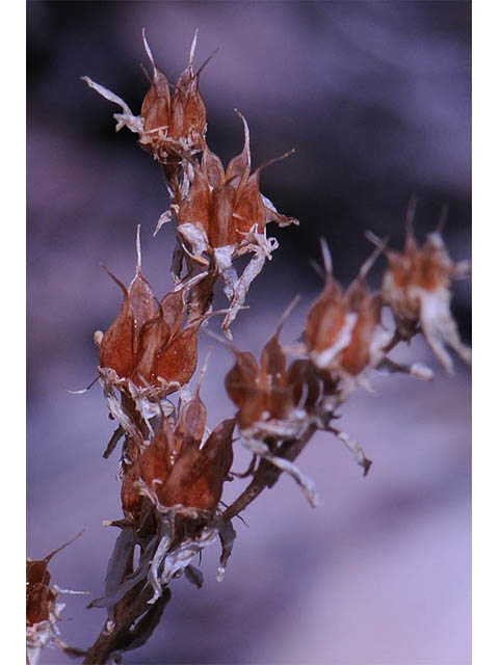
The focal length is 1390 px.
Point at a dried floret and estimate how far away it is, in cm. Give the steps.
Pixel: (227, 220)
Endpoints: (229, 335), (237, 112)
Apparent span = sqrt((237 - 229)^2 + (335 - 112)^2) = 223 px
Actual span: about 1.3 cm
Distance from the camera = focal length * actual span / apparent span = 1390 * 1.3 / 223 = 8.1 cm
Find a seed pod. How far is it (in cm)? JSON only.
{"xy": [424, 292], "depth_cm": 6.9}
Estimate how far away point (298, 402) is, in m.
0.07
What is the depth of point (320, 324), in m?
0.07
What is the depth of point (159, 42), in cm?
10.1
